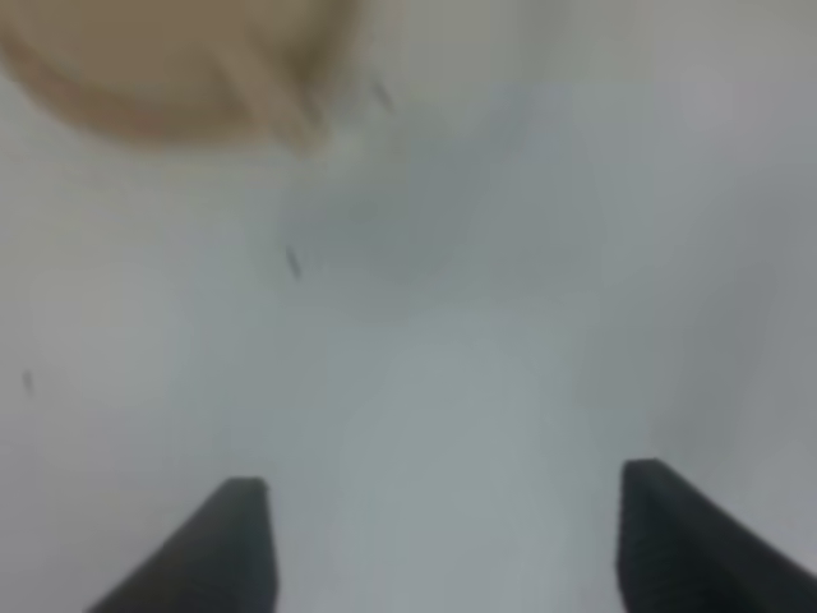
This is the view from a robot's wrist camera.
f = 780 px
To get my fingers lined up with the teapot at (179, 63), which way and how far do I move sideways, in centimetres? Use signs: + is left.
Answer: +6.6
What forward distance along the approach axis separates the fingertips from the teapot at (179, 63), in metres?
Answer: 0.140
